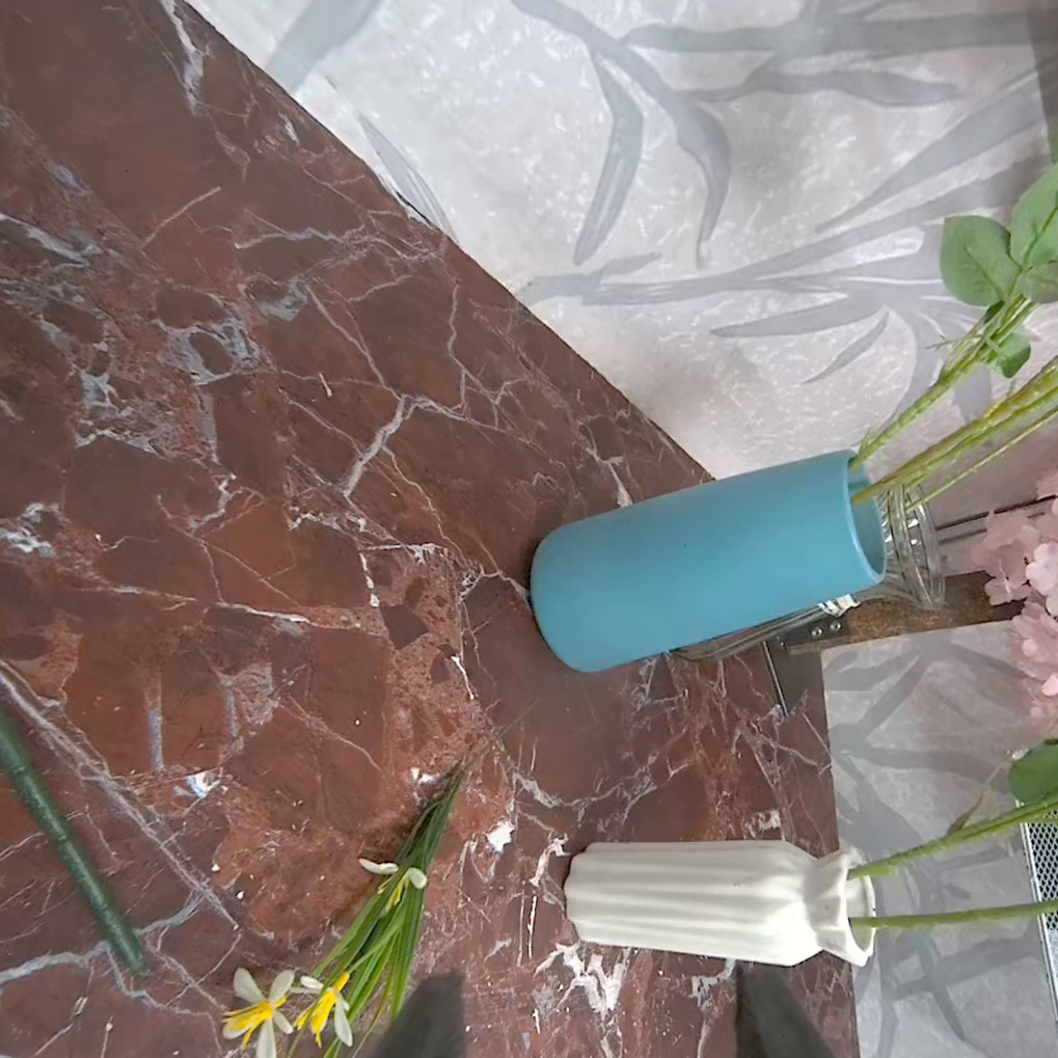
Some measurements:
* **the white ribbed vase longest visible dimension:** 179 millimetres
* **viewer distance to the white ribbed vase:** 372 millimetres
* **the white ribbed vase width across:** 60 millimetres
